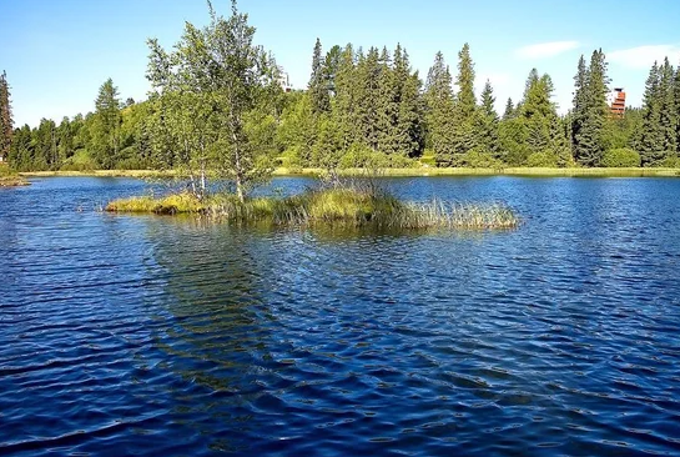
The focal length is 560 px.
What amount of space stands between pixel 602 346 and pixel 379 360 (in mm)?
4860

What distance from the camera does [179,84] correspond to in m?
38.9

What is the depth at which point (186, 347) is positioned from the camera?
1181cm

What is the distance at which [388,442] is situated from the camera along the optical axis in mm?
7743

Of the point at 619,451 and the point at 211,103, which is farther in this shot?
the point at 211,103

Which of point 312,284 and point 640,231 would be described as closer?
point 312,284

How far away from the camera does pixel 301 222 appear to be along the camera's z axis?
33.4 m

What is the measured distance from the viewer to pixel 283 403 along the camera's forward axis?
29.7 feet

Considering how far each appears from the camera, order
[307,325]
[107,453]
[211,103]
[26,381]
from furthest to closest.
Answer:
[211,103]
[307,325]
[26,381]
[107,453]

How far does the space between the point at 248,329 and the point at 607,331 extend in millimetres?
8328

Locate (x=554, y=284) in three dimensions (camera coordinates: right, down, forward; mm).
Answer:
(6822, 1765, 17748)

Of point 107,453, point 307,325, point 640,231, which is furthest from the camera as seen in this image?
point 640,231

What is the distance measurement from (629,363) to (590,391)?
1895mm

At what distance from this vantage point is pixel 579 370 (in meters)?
10.5

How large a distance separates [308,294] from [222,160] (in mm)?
23927

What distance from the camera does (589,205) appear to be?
47.0 m

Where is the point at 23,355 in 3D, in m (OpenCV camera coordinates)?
(-6.48, 2.59, 11.38)

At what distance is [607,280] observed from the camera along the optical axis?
1838 cm

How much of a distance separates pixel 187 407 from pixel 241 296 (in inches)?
288

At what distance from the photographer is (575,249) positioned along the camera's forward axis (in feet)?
81.6

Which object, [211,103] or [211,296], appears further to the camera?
[211,103]

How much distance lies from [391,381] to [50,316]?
9306 millimetres

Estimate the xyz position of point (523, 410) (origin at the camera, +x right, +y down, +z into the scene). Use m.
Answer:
(2.89, 2.86, 8.81)
